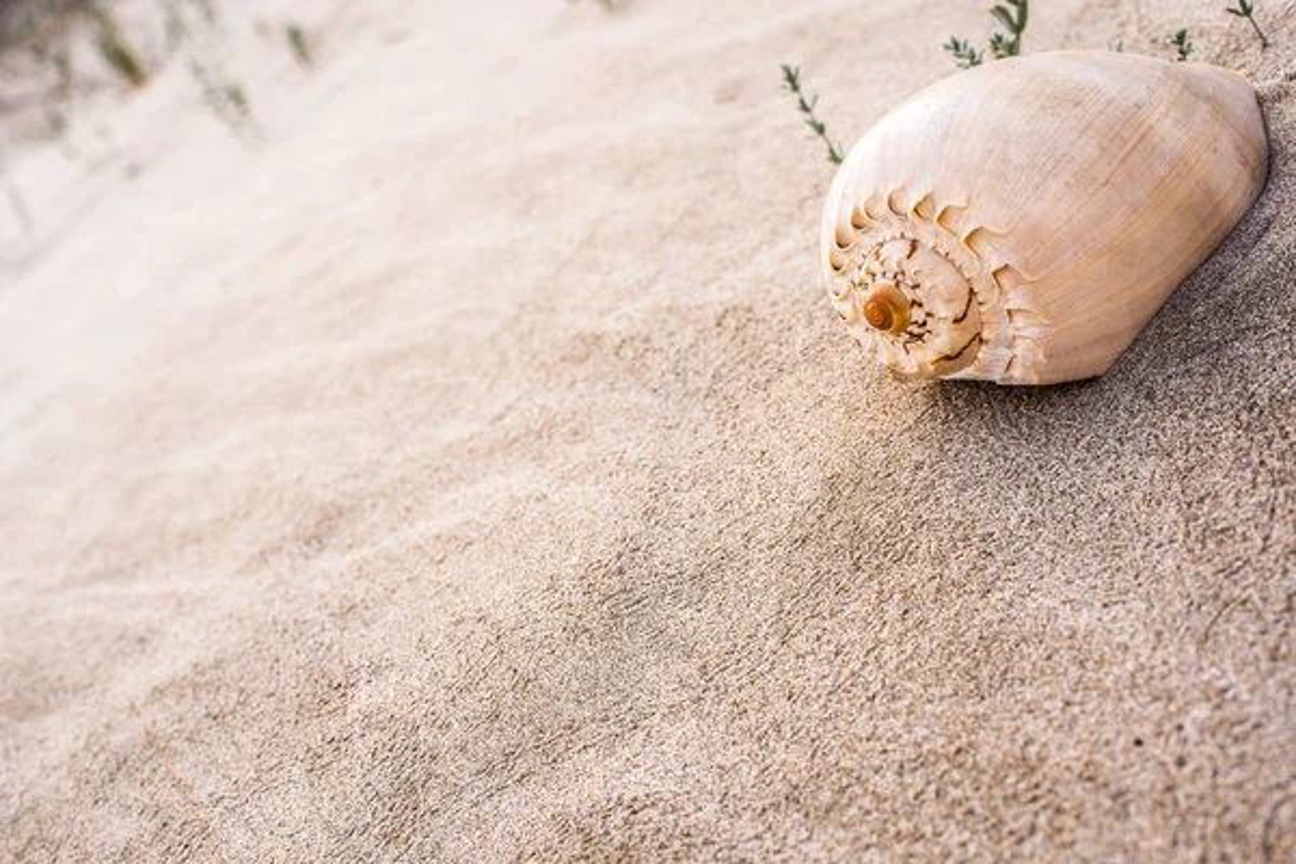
[request] how long is the thing, the green plant sprig at <811, 113>
I need it in cm.
[reply] about 4.9 centimeters
[request] The green plant sprig at <811, 113> and the sea shell: which is further from the camera?
[reply] the green plant sprig
